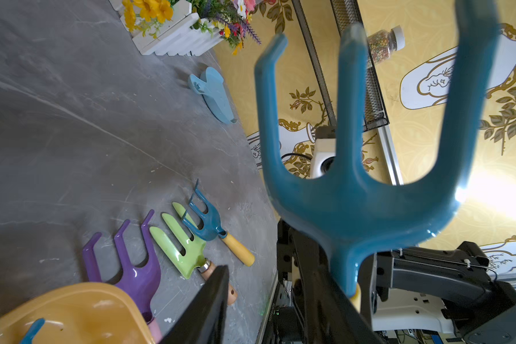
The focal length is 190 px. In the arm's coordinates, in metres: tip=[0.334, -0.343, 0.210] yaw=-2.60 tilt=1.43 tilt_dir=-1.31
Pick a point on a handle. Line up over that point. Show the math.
Handle: pixel (236, 247)
Where the gripper would land: (76, 310)
Offset right in the image ≈ 0.224 m
Offset up in the image ≈ 0.140 m
Image right, in the arm's axes = (cos(yaw), sin(yaw)) = (cos(-2.60), sin(-2.60)) = (-0.857, -0.516)
Image up, in the arm's axes = (-sin(yaw), cos(yaw)) = (0.516, -0.857)
Move = offset right × image right + offset up × image up = 0.224 × (-0.857, -0.516) + 0.140 × (0.516, -0.857) = (-0.120, -0.236) m
New position = tip + move = (0.334, -0.343) + (-0.120, -0.236) = (0.214, -0.579) m
Length of the move = √((-0.120)² + (-0.236)²) = 0.265 m
Lined up before the move (within 0.02 m)? 0.265 ≥ 0.02, so no
